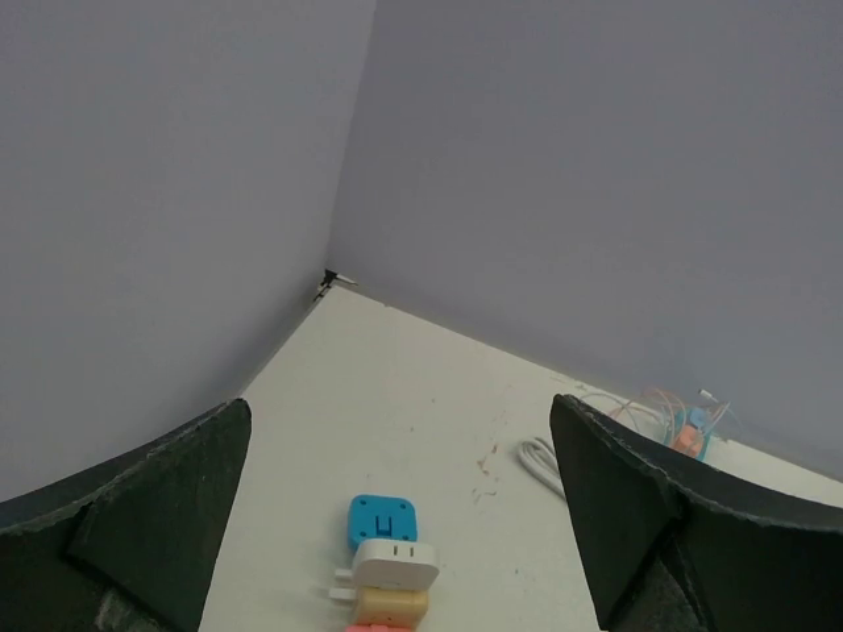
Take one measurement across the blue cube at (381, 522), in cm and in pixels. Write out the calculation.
Real size ~ 6.6 cm
Edges: (348, 522), (416, 522)
Size in the image = 416 - 348 = 68 px
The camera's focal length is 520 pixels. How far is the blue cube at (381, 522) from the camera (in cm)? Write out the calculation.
Depth = focal length * real size / size in the image = 520 * 6.6 / 68 = 50.5 cm
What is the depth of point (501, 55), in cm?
61.8
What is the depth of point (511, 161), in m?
0.682
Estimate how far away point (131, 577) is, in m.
0.087
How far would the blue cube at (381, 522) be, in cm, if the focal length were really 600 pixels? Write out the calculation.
Depth = focal length * real size / size in the image = 600 * 6.6 / 68 = 58.2 cm
